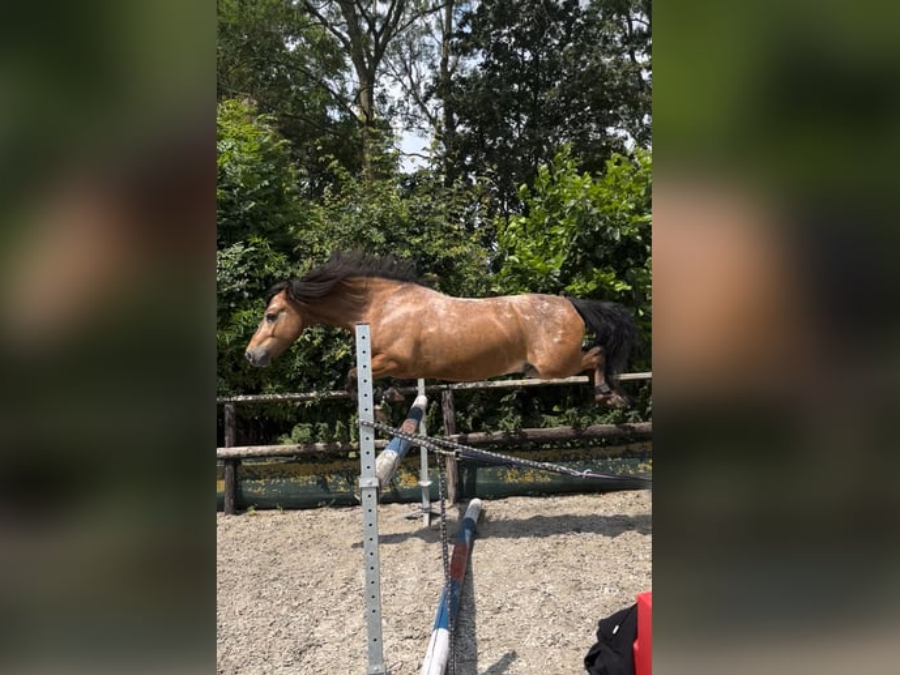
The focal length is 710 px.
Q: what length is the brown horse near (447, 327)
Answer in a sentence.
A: At its longest, the brown horse near (447, 327) measures roughly 2.23 meters.
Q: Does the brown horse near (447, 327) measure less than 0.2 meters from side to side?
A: No.
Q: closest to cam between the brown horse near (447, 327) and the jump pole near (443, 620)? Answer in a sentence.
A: Between the brown horse near (447, 327) and the jump pole near (443, 620), the one closer to the camera is the jump pole.
